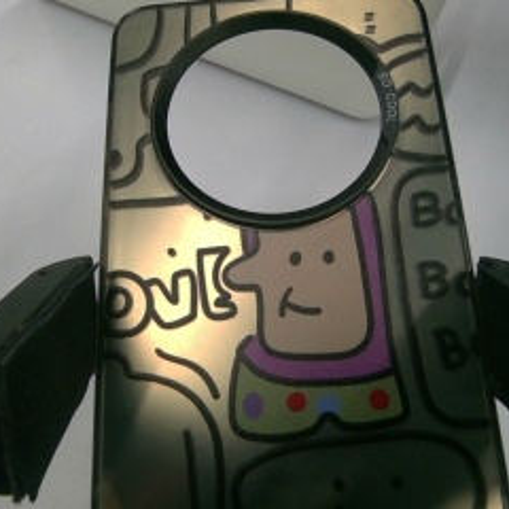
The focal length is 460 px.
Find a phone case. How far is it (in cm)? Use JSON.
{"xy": [293, 397], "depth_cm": 8.1}
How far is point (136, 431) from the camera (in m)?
0.08
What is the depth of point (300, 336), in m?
0.08
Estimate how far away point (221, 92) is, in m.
0.28
